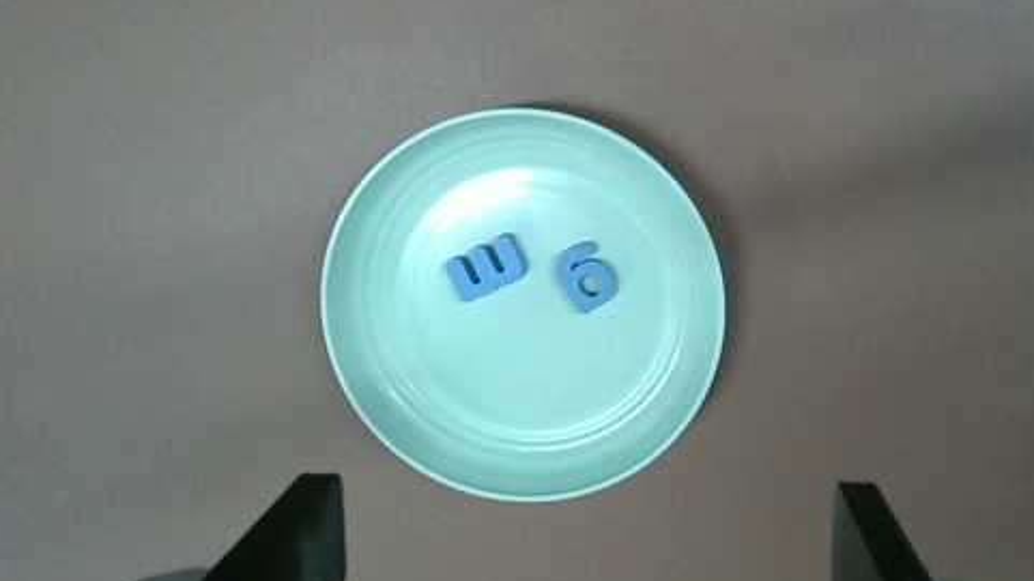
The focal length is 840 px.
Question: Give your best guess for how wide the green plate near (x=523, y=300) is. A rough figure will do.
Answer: Approximately 8 in

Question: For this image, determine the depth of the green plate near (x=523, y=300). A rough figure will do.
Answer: Approximately 17 in

